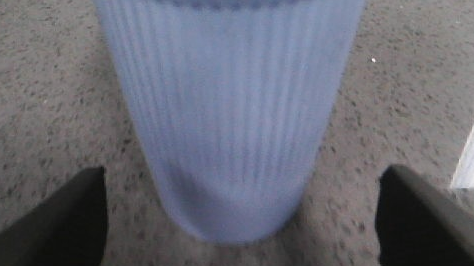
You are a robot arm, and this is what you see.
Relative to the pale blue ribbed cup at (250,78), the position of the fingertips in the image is lower.
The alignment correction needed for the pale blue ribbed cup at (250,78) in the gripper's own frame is 1 mm left and 28 mm up.
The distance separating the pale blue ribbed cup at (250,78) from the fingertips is 29 mm.
